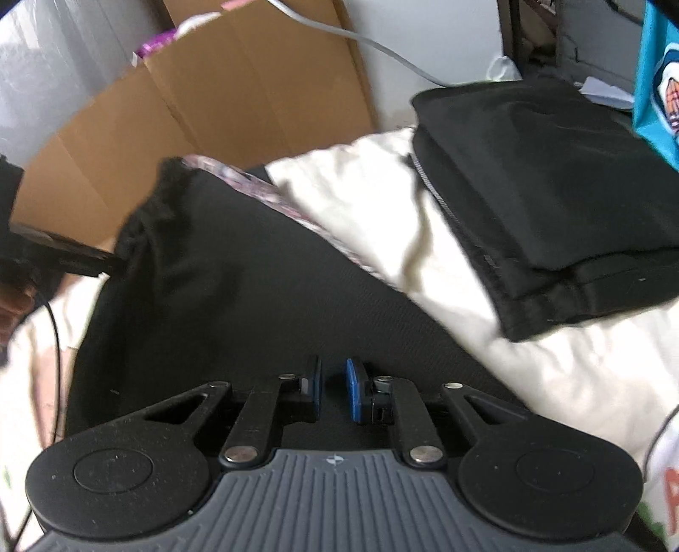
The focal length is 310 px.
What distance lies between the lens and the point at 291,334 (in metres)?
0.177

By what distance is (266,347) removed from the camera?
0.582 ft

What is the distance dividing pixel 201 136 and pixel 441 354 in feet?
1.239

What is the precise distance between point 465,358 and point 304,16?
0.342 metres

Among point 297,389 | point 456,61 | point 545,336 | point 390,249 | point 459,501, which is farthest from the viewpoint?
point 456,61

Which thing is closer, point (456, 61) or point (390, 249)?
point (390, 249)

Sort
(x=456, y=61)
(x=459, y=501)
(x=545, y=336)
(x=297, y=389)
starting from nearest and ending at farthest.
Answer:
(x=459, y=501), (x=297, y=389), (x=545, y=336), (x=456, y=61)

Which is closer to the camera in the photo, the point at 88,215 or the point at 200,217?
the point at 200,217

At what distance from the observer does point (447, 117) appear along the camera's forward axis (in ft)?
0.831

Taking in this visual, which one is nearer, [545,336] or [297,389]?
[297,389]

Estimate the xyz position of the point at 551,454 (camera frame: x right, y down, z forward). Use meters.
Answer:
(0.047, 0.037, 0.049)

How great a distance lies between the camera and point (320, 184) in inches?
11.09

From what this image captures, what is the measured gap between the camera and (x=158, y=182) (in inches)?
11.61

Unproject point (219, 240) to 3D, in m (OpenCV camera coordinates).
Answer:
(-0.089, -0.036, 0.229)

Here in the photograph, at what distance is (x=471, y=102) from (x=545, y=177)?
0.441 feet

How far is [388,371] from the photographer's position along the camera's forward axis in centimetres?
14.2

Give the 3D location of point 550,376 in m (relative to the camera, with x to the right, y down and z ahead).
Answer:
(0.122, 0.051, 0.143)

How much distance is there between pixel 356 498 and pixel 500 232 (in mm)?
185

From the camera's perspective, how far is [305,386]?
0.104 meters

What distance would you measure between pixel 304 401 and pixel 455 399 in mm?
47

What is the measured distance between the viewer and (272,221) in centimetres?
22.0

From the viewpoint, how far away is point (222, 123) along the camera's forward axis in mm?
336

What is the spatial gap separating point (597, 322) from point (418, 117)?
257mm
